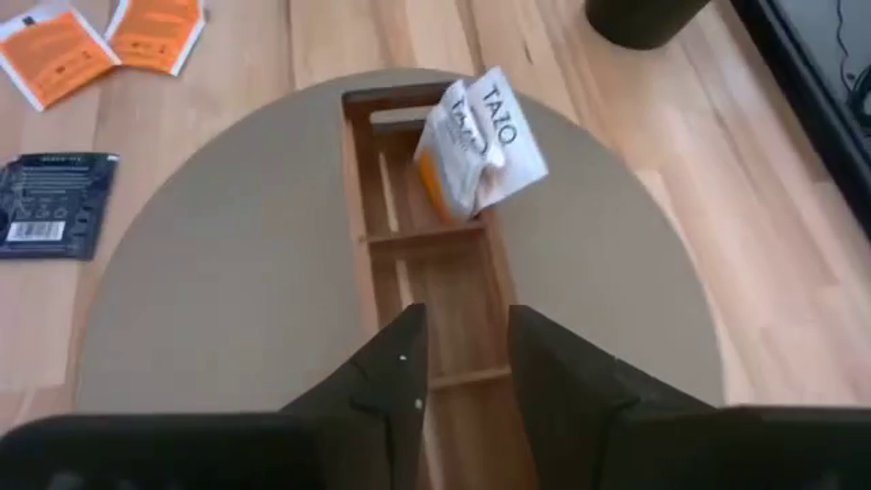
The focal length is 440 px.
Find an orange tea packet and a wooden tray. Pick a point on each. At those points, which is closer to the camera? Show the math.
Orange tea packet: pixel (155, 26), depth ≈ 33.6 cm
Wooden tray: pixel (430, 263), depth ≈ 27.1 cm
Comparison: 27.1 < 33.6
Closer: wooden tray
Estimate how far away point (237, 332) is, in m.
0.259
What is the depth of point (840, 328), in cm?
28.7
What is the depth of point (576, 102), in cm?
34.1
